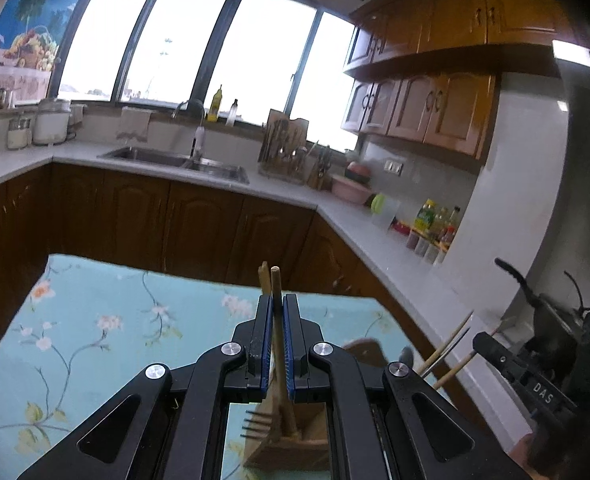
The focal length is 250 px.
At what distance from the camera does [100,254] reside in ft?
3.303

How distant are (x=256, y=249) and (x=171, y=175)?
21.74 inches

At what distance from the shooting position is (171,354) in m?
0.295

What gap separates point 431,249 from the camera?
0.917 metres

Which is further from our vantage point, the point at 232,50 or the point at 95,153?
the point at 232,50

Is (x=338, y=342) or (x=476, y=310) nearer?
(x=338, y=342)

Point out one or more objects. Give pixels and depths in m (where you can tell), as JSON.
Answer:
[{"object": "floral tablecloth", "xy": [106, 328], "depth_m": 0.274}, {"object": "wooden utensil holder", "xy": [286, 448], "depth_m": 0.150}, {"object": "wooden chopstick", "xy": [279, 352]}]

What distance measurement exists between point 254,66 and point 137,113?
87.9 cm

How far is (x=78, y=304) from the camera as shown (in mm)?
279

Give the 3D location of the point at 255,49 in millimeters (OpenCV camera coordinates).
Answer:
(-256, -1383, 1385)

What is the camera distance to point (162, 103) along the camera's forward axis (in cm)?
135.2

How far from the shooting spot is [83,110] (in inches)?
41.28

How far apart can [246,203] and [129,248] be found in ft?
2.125

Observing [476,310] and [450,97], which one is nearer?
[476,310]

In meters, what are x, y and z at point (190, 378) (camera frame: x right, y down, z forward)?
(-0.033, 0.045, 0.065)

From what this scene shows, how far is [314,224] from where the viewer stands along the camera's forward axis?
1.207 m

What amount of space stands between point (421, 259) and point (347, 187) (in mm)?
737

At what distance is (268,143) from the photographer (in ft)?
4.493
